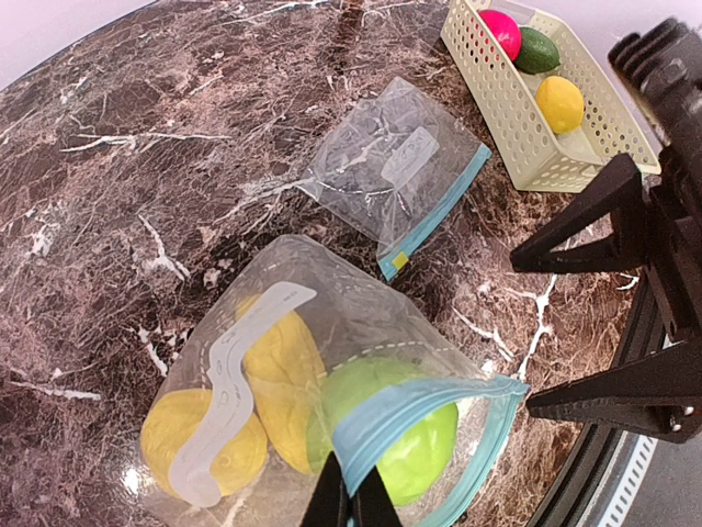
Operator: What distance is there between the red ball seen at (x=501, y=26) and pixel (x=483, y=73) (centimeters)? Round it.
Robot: Around 9 cm, point to point.
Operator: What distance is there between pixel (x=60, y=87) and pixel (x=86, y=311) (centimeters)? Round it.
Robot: Around 27 cm, point to point.
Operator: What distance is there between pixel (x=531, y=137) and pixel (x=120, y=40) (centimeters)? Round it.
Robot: Around 47 cm, point to point.
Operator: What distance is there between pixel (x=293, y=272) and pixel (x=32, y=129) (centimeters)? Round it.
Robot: Around 32 cm, point to point.
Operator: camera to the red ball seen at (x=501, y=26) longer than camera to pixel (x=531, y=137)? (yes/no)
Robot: Yes.
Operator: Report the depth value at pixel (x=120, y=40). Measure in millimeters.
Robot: Close to 341 mm.
